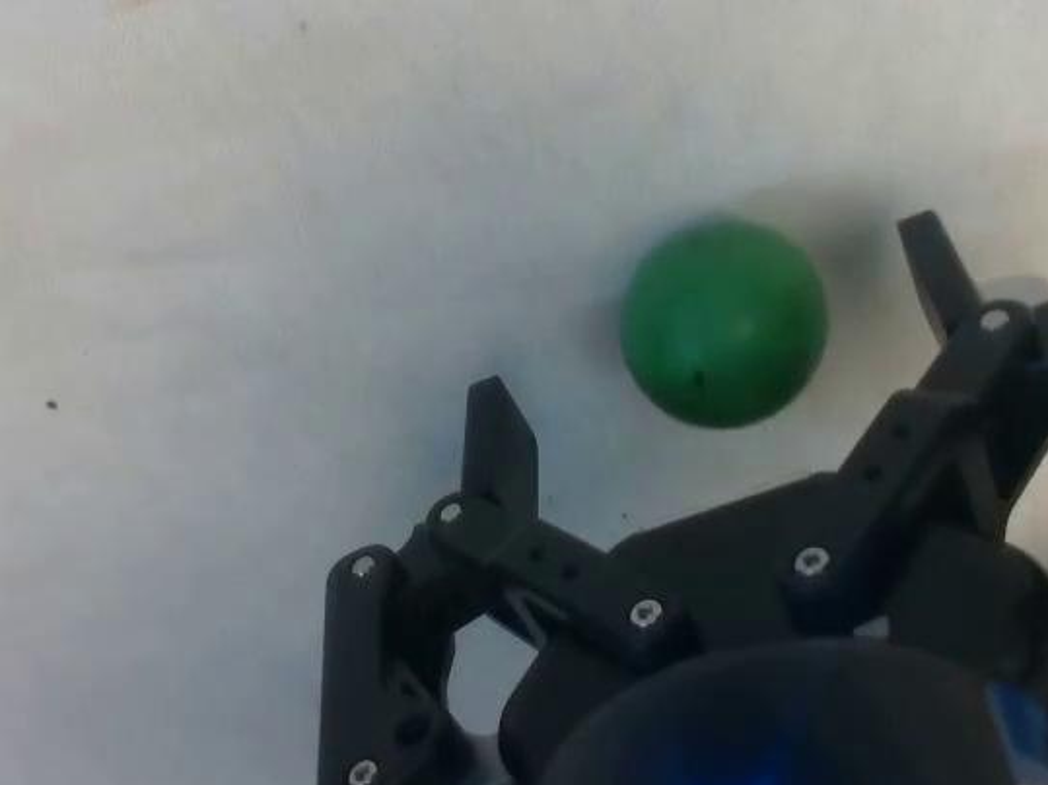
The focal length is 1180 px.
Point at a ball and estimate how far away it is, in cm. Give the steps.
Position in the image: (724, 321)
Opposite edges: (723, 218), (723, 428)
Size in pixels = 428 - 218 = 210 px
Physical size ≈ 4.3 cm
Depth = focal length × physical size / size in pixels = 1180 × 4.3 / 210 = 24.2 cm
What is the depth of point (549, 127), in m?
0.247
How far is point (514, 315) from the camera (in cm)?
27.7
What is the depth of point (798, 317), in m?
0.232
